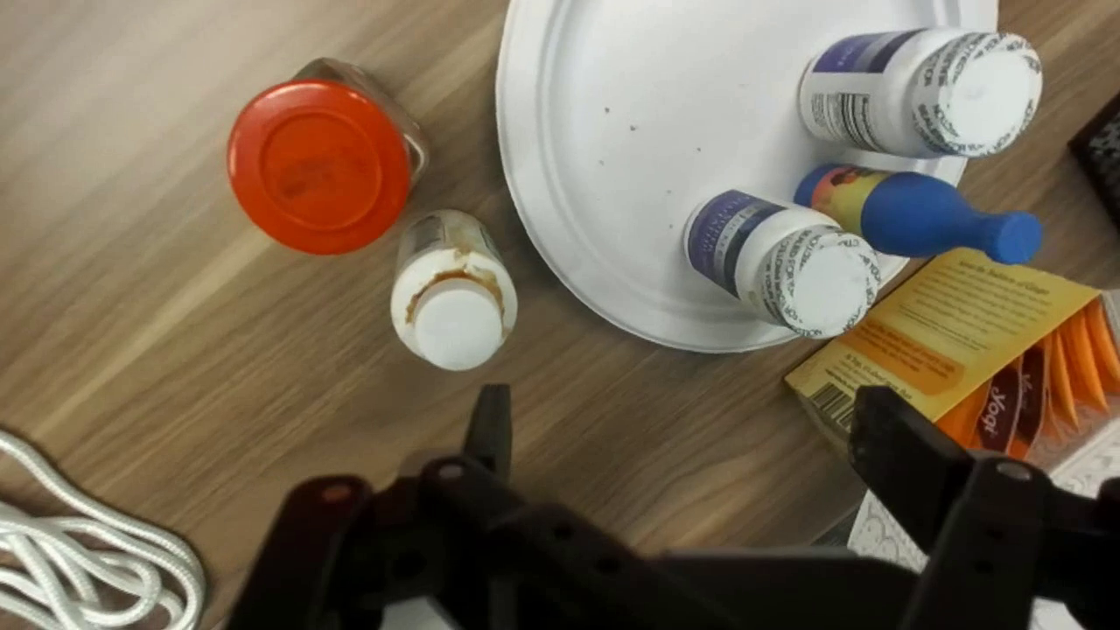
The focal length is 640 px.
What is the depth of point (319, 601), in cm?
8.4
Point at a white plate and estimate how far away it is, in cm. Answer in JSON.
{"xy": [647, 84], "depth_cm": 27.3}
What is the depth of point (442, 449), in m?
0.31
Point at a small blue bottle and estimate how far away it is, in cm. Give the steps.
Location: (899, 208)
Endpoints: (914, 256), (923, 174)
Size in the image = √((923 − 914)² + (256 − 174)²) = 82 px
Actual size ≈ 3.1 cm
Distance from the camera = focal length × actual size / size in the image = 640 × 3.1 / 82 = 24.2 cm
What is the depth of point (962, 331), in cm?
28.5
